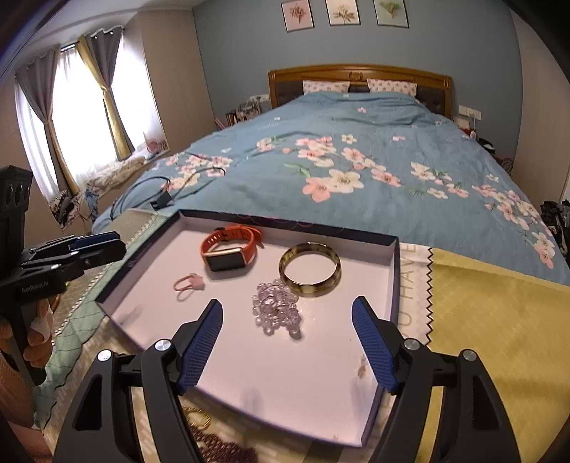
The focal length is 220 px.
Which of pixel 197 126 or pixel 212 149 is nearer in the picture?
pixel 212 149

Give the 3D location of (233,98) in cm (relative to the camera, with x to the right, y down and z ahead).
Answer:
(-64.4, -180.1, 215.9)

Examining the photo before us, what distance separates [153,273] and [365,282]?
253 millimetres

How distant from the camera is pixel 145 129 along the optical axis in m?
1.94

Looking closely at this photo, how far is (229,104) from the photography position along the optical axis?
2.23 m

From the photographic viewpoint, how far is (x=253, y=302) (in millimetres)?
199

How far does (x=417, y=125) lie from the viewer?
1.02 metres

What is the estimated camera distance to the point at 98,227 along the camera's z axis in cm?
70.6

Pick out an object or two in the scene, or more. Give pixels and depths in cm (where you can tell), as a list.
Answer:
- yellow cloth (499, 321)
- clear bead bracelet (276, 310)
- gold ring (198, 417)
- shallow white tray (271, 374): 14.7 cm
- tortoiseshell bangle (310, 271)
- orange watch (228, 249): 21.9 cm

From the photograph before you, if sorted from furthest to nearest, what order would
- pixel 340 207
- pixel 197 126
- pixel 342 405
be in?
pixel 197 126, pixel 340 207, pixel 342 405

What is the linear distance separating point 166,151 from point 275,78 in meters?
1.42

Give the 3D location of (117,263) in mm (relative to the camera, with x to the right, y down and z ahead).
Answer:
(-269, 27, 272)

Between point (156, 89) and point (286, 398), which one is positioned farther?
point (156, 89)

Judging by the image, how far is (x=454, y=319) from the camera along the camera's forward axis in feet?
0.48

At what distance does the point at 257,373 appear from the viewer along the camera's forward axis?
0.488 ft

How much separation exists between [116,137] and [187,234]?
243.8 centimetres

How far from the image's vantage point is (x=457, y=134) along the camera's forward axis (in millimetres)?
840

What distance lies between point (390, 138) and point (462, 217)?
612mm
